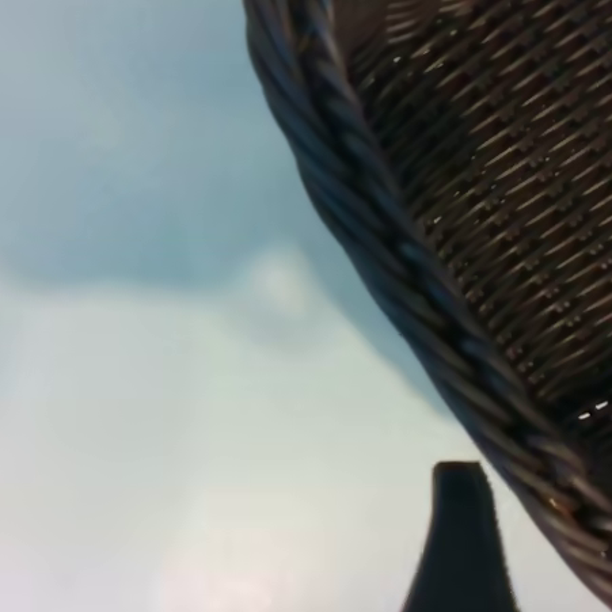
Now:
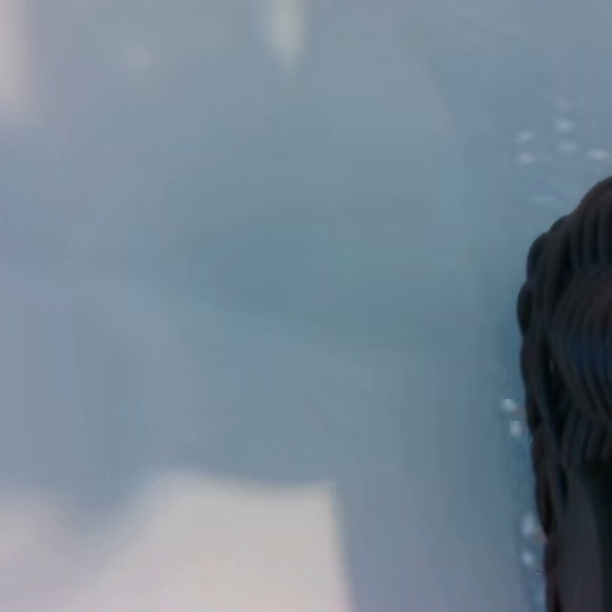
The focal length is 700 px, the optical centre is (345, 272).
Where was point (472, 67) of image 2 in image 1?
out of view
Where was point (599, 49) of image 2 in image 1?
out of view
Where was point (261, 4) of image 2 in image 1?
out of view
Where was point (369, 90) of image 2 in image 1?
out of view
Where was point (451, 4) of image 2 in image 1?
out of view
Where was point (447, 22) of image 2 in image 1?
out of view
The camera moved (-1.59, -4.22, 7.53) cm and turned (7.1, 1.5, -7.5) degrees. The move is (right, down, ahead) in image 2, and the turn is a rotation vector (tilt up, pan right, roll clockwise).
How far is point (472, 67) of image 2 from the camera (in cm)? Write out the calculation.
Same point in image 1: out of view, so can't triangulate
Depth ≈ 19.4 cm
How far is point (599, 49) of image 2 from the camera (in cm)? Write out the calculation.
Same point in image 1: out of view, so can't triangulate
Depth ≈ 20.6 cm
